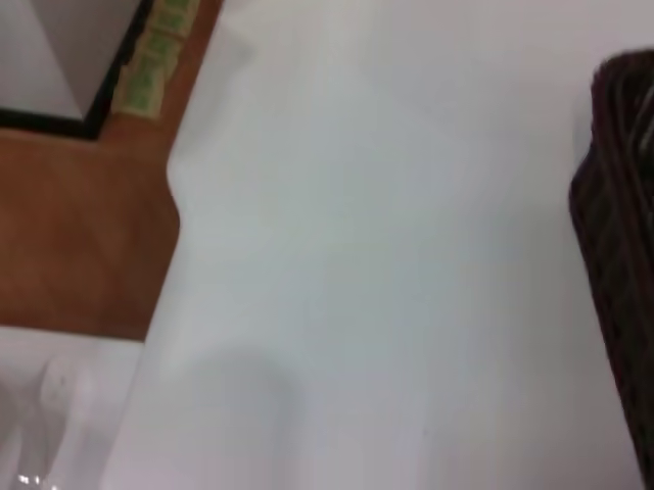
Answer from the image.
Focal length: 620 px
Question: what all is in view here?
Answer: a big white surface, a dark textured thing on the right, a brown surface with yellow-green strips and a black-edged item on the left, and something shiny and see-through at the bottom left.

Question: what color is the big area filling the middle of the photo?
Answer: white, a bit bluish

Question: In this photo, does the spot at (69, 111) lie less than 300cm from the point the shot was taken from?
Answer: Yep.

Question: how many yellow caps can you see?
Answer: there aren't any yellow caps in view.

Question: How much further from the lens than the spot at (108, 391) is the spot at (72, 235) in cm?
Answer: About 48.3cm.

